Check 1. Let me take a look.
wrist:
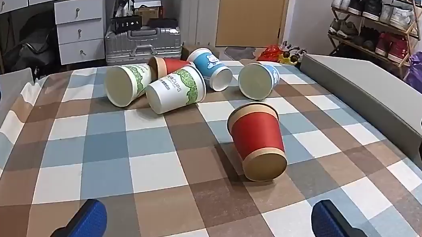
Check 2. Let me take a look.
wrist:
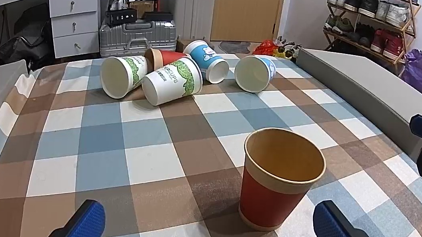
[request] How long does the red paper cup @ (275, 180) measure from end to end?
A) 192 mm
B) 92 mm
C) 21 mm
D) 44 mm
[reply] B
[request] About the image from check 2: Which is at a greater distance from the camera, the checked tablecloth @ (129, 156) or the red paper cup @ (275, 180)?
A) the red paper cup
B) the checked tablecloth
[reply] B
